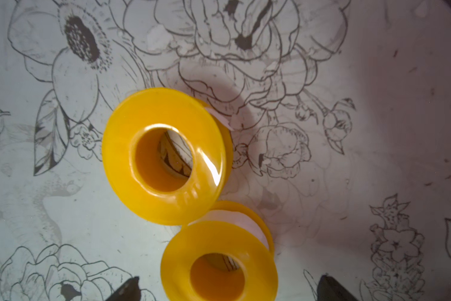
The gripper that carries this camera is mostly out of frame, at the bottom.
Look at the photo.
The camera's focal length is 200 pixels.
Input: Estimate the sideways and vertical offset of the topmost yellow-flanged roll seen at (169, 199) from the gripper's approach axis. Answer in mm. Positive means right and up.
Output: (-29, 36)
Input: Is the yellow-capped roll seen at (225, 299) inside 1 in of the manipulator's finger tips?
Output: yes
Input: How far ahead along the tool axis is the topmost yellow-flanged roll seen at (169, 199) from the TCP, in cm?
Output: 1.8
